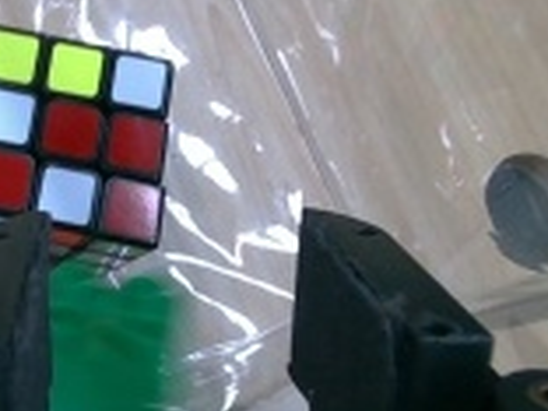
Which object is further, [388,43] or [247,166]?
[388,43]

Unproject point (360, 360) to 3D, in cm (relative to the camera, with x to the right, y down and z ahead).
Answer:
(0.9, 1.6, 8.4)

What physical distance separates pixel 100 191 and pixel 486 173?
184mm

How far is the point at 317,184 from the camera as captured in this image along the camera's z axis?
0.301 metres

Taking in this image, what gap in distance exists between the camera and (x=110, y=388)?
0.235 metres

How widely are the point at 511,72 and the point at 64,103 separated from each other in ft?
0.700

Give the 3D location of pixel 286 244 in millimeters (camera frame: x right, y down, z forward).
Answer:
(3, 14, 290)

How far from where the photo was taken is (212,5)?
0.983ft

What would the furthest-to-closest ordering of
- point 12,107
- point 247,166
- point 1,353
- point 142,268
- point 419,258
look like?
point 419,258 → point 247,166 → point 142,268 → point 12,107 → point 1,353

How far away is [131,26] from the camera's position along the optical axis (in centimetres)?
28.4

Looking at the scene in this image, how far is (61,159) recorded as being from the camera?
7.97 inches

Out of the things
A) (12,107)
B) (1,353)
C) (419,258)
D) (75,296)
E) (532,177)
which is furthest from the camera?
(532,177)

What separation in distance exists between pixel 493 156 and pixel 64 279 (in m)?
0.189

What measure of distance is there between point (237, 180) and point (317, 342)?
195mm

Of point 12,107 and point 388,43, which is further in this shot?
point 388,43

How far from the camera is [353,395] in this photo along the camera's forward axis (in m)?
0.085

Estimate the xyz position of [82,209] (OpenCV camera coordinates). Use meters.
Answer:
(-0.052, 0.001, 0.202)

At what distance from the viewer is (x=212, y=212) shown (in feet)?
0.921

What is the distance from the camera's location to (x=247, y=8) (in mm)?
306

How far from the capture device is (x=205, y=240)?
27.7cm

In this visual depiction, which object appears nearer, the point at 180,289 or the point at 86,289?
the point at 86,289
